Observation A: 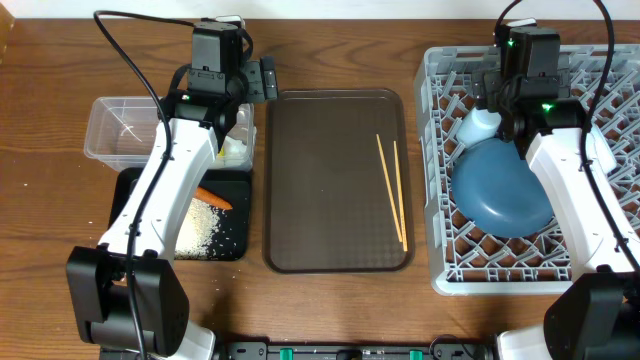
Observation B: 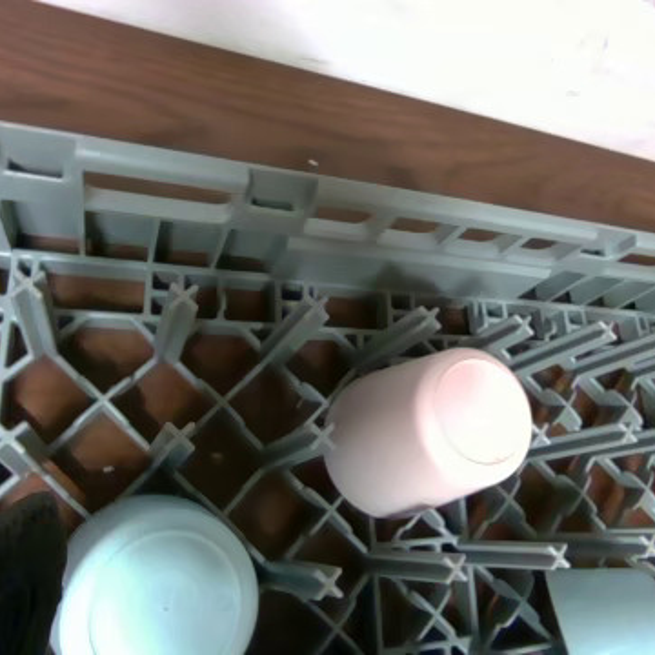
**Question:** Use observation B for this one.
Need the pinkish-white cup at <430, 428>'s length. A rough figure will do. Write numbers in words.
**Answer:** ten centimetres

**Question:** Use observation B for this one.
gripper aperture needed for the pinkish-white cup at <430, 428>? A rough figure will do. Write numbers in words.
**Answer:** six centimetres

